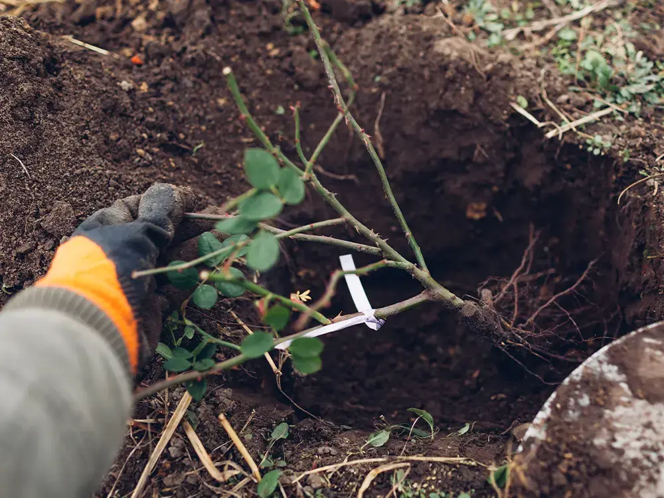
If the small green leaflet at column 261, row 206 and the thorny stem at column 242, row 359 were placed side by side, the bigger would be the thorny stem.
The overall length of the twig on ground at column 400, row 458 works out to eighteen centimetres.
The scene depth at the small green leaflet at column 261, row 206 is forty-nine centimetres.
The estimated depth of the thorny stem at column 242, row 359 from the camera is fifty-five centimetres.
